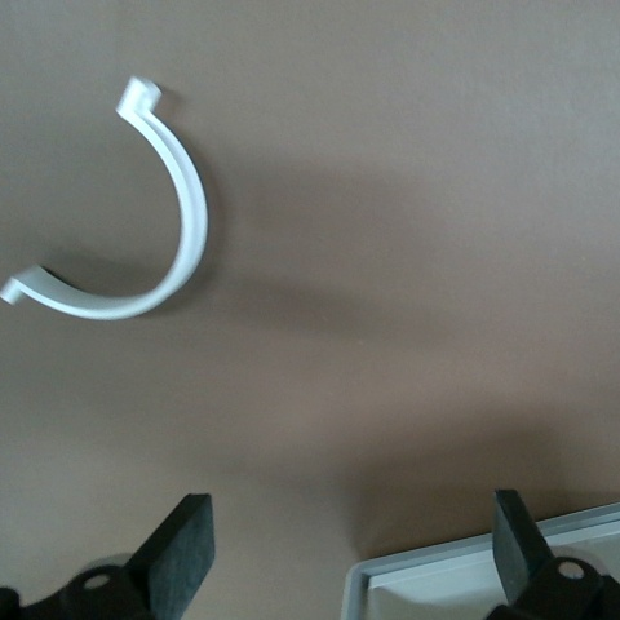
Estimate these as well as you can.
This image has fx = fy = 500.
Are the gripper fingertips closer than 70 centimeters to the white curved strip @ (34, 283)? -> yep
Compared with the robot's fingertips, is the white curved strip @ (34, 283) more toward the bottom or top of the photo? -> top
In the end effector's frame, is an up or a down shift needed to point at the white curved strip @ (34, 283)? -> up
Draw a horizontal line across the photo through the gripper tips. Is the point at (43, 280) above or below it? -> above
